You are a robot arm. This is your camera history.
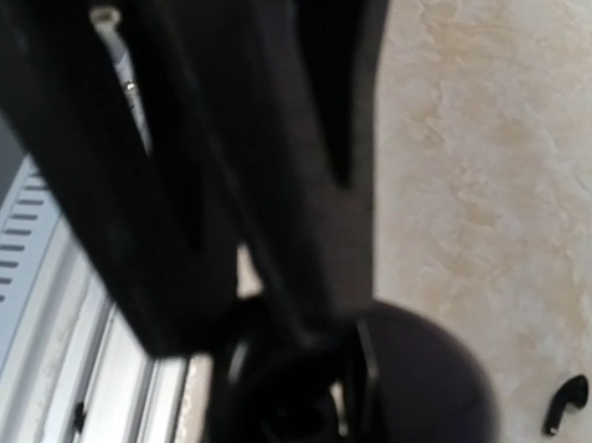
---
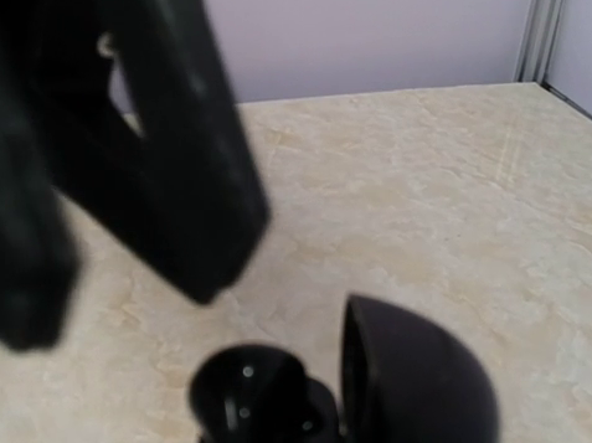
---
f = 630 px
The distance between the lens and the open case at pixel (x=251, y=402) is 81 mm.
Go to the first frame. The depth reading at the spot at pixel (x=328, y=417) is 86 mm.
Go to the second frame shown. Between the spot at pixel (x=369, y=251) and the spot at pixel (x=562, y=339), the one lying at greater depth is the spot at pixel (x=369, y=251).
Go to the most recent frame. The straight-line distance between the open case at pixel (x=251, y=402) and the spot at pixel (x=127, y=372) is 323 mm.
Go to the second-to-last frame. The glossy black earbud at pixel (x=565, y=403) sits 269 mm from the camera.
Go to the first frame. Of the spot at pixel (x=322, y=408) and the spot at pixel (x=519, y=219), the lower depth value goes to the spot at pixel (x=322, y=408).
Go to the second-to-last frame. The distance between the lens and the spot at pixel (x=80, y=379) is 282 mm.
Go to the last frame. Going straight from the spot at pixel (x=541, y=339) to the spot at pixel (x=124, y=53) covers 416 mm.
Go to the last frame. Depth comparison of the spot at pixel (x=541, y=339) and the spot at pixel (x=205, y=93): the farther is the spot at pixel (x=541, y=339).
